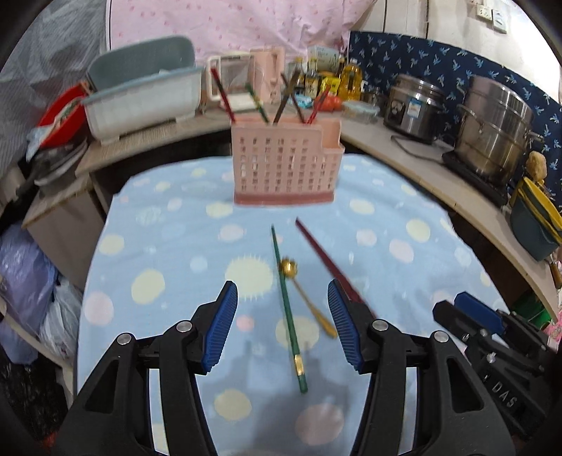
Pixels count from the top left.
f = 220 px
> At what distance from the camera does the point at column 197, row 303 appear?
Approximately 23.1 cm.
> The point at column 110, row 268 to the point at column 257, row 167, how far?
Approximately 28.1 cm.
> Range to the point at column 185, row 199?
Approximately 37.8 cm.
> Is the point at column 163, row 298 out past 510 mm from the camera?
Nope.
